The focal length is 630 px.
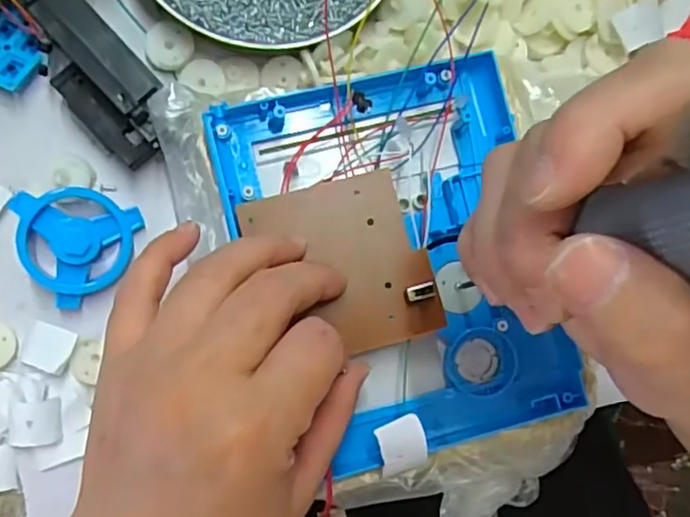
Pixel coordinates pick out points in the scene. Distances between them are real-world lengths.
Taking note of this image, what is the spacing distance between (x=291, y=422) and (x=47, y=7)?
205mm

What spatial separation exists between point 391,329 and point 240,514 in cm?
10.0

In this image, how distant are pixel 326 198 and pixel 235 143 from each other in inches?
1.84

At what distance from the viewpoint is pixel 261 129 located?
280 mm

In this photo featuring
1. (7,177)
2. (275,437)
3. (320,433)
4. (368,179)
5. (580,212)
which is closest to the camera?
(580,212)

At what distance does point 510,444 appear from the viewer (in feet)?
0.906

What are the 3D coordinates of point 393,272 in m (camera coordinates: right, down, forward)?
(0.021, 0.006, 0.269)

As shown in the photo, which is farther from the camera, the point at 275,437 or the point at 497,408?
the point at 497,408

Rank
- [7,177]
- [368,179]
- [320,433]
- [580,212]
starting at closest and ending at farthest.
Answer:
[580,212], [320,433], [368,179], [7,177]

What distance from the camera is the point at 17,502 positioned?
29.1 centimetres

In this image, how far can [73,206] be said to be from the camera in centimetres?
30.4

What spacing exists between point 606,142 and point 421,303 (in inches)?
5.62

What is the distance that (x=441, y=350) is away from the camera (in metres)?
0.286

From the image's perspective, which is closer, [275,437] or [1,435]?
[275,437]

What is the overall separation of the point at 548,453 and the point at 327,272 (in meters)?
0.129

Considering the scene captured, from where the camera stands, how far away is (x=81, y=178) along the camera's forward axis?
11.85 inches

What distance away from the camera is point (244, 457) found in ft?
0.617

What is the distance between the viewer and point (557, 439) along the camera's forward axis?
0.278 meters

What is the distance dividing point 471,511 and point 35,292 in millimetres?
223

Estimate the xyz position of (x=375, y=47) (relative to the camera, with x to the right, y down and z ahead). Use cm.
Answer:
(1.5, -10.1, 30.3)

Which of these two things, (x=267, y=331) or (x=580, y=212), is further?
(x=267, y=331)

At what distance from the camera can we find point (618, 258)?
13.2 cm

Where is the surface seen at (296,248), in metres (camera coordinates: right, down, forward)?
(-0.019, -0.004, 0.253)
